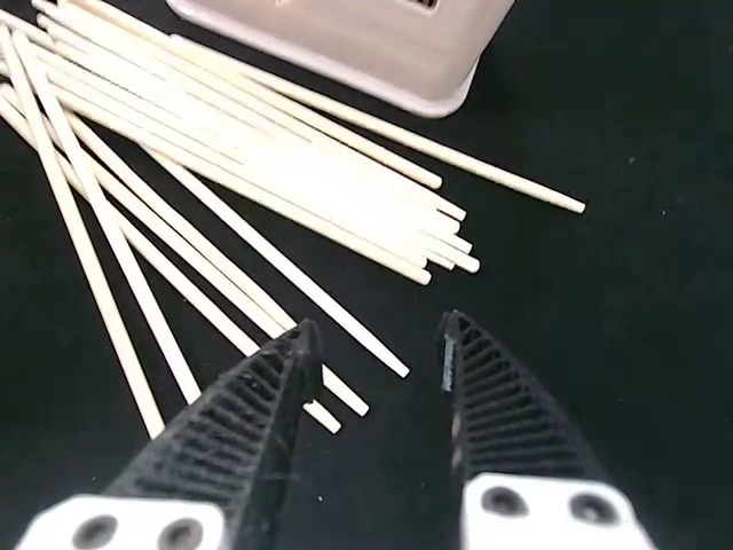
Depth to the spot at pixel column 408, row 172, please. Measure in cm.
Roughly 21.9 cm from the viewpoint.
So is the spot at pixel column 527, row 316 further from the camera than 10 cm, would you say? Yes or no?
Yes
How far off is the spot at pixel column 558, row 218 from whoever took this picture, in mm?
Estimated at 226 mm.
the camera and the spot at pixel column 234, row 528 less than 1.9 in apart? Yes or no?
No
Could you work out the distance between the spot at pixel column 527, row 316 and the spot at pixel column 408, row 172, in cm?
Approximately 7.8 cm.
